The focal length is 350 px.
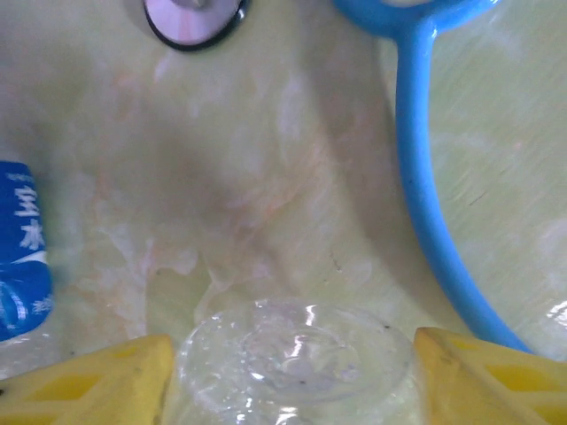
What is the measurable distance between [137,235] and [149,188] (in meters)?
0.021

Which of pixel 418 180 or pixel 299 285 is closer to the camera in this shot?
pixel 418 180

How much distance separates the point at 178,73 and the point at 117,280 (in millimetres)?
92

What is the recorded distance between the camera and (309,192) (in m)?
0.117

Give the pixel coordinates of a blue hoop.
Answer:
(425,177)

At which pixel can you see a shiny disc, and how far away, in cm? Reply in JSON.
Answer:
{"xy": [190, 18], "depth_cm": 12.1}

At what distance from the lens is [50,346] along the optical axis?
0.170 m

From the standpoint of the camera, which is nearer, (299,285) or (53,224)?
(299,285)

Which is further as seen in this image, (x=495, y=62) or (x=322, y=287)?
(x=322, y=287)

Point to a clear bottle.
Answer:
(298, 359)

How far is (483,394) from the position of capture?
0.199ft

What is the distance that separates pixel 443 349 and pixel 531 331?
0.135 ft

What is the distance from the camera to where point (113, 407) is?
0.066 metres

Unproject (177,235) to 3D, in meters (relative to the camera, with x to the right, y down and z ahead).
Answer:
(-0.043, 0.009, 0.137)

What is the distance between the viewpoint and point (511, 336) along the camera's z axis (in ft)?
0.312

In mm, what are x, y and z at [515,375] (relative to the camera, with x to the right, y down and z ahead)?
(47, 34, 70)

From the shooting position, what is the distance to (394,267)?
11.0cm

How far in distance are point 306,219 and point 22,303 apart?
0.116m

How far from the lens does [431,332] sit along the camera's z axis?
0.085m

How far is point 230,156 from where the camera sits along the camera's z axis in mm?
126
